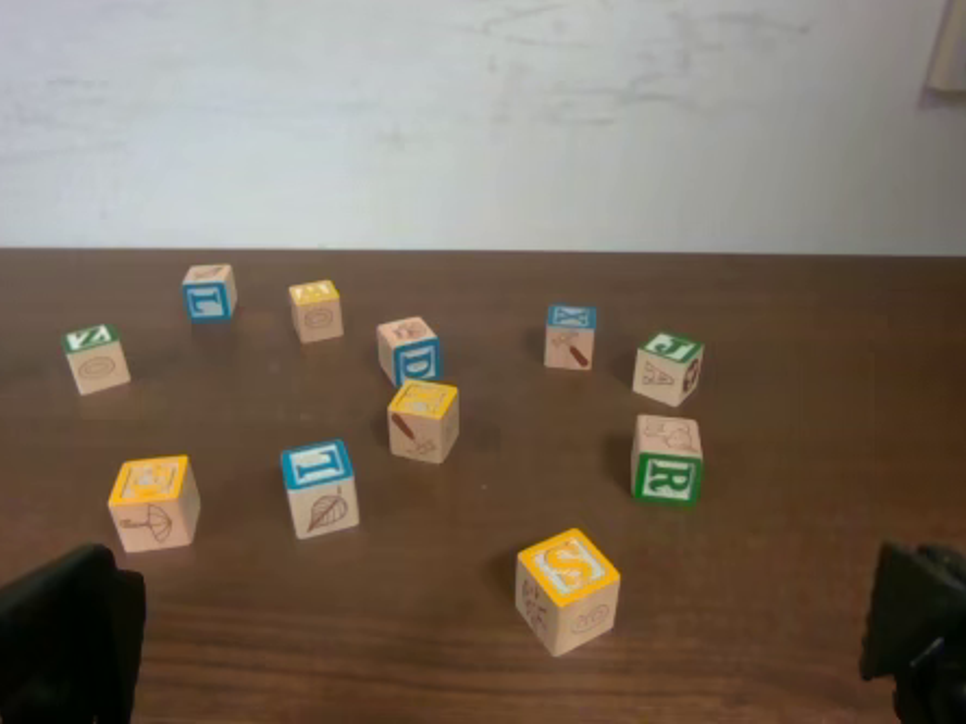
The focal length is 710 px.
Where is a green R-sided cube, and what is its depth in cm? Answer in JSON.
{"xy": [664, 464], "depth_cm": 33.6}
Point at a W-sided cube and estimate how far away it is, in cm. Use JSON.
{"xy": [671, 355], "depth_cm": 40.8}
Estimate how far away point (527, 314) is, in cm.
52.2
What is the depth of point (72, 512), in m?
0.346
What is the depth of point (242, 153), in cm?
59.0
